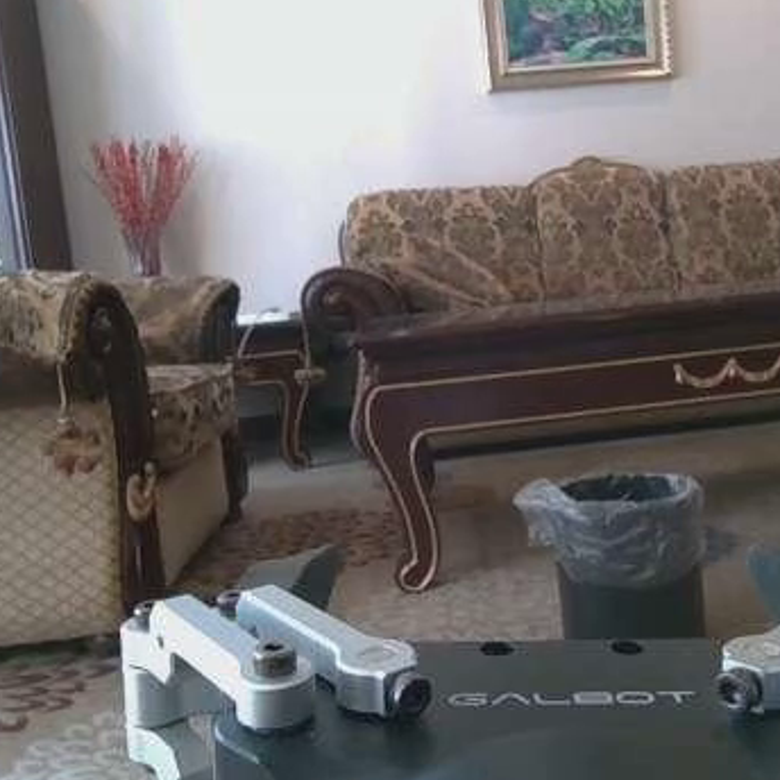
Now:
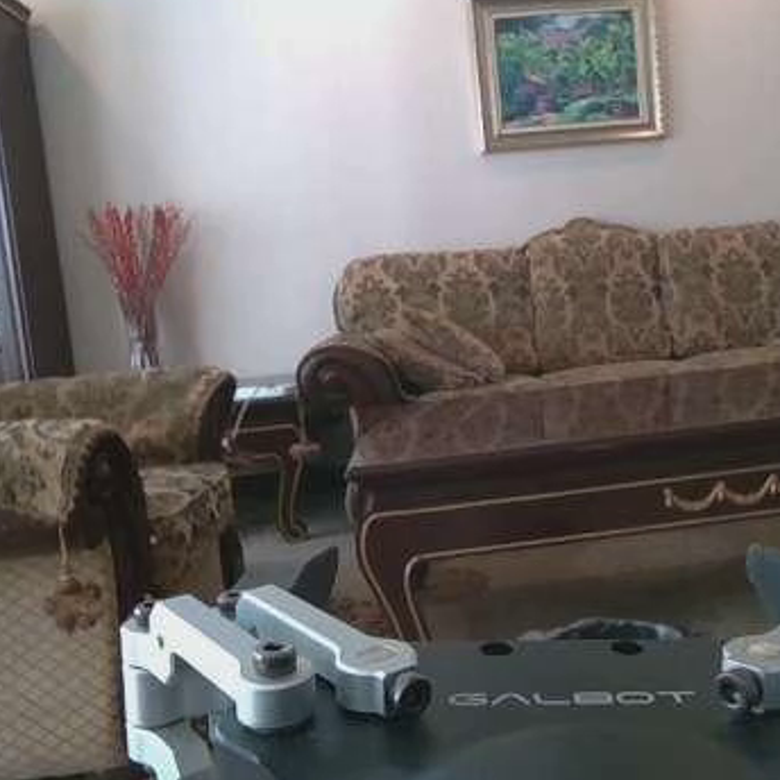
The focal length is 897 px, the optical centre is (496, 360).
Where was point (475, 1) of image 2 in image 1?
out of view
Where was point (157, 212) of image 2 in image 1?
[161, 147]
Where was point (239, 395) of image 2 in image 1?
[242, 319]
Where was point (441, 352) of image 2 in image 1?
[446, 278]
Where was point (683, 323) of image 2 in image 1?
[691, 258]
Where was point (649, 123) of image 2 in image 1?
[656, 62]
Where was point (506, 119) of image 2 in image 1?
[513, 57]
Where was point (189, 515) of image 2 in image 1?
[191, 396]
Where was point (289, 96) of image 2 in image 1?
[293, 33]
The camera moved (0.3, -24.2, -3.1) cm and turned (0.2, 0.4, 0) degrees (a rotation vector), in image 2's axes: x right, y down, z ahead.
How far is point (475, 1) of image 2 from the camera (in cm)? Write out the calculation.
In image 1: out of view, so can't triangulate
Depth ≈ 372.2 cm
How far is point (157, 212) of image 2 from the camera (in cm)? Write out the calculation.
In image 1: (161, 147)
Lens distortion: small
Without the rotation = (161, 147) rotated by (-0.2, -0.4, 0) degrees = (154, 150)
Shift in y = 150 − 212 = -62 px
Pixels from centre = 150 − 360 = -210 px
Depth = (focal length × move down − pixels from centre × move ahead) ÷ shift = (897 × (-24.2) − (-210) × (-3.1)) ÷ (-62) = (-21707.4 − 651) ÷ (-62) = -22358.4 ÷ (-62) = 360.6 cm
